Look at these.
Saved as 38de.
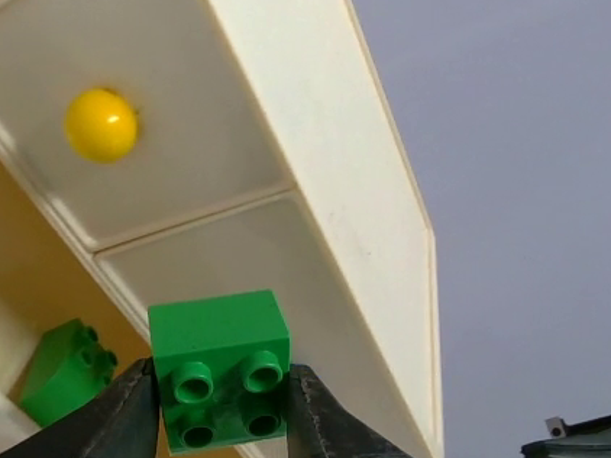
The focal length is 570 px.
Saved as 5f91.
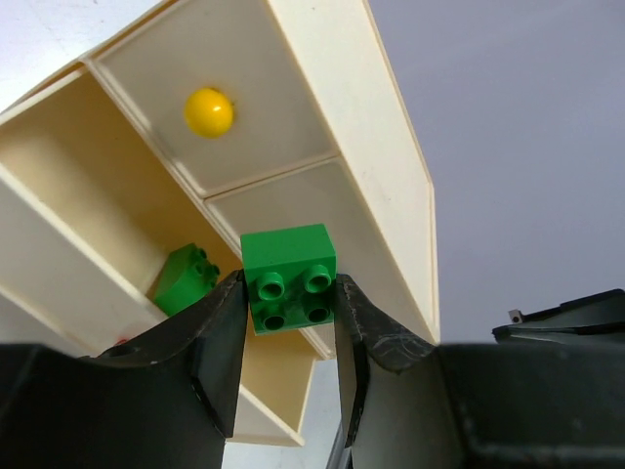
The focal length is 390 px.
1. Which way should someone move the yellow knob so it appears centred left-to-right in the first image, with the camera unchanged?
right
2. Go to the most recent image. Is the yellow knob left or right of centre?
left
